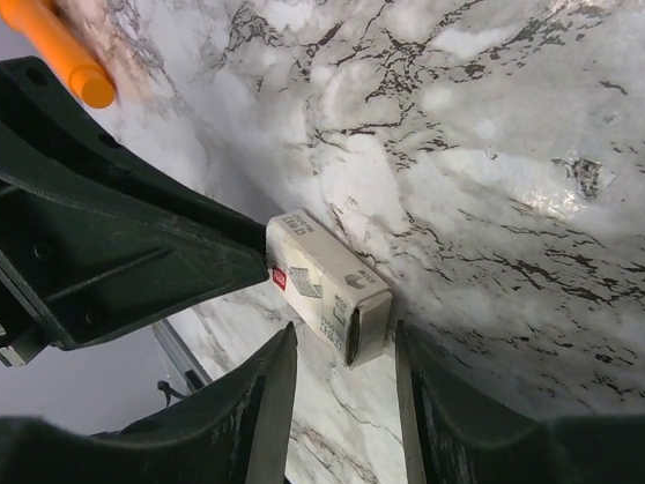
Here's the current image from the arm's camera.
Physically, the small printed cardboard box at <340, 297> is about 0.06 meters in length.
By my estimate, the small printed cardboard box at <340, 297> is 0.14 meters from the camera.
